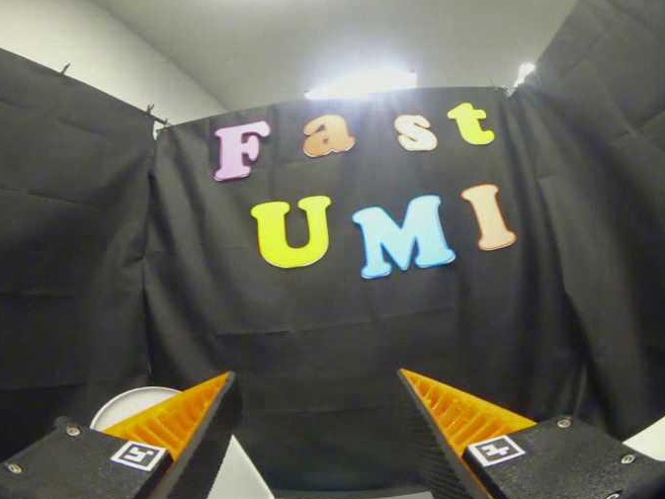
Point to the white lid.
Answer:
[238, 489]

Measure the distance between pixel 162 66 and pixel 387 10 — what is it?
2171 mm

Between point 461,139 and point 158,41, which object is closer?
point 461,139

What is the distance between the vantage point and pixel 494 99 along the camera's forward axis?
57.67 inches

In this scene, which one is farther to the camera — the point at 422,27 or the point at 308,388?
the point at 422,27

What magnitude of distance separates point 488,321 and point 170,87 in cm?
326.5

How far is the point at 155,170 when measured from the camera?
137.1 cm

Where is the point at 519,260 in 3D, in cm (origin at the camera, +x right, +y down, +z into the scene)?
(76.3, 5.6, 117.1)

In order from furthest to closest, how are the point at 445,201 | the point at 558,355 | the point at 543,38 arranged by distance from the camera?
1. the point at 543,38
2. the point at 445,201
3. the point at 558,355

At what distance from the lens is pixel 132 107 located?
50.83 inches

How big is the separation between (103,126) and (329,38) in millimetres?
2369

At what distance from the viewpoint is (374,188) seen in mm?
1368

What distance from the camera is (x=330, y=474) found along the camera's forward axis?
3.292 feet

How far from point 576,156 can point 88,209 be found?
6.342ft

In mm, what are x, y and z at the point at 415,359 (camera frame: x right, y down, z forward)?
(313, 472, 1125)

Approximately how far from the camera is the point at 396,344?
115.2 cm

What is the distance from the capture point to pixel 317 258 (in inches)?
50.66

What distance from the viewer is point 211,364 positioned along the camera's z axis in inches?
45.40
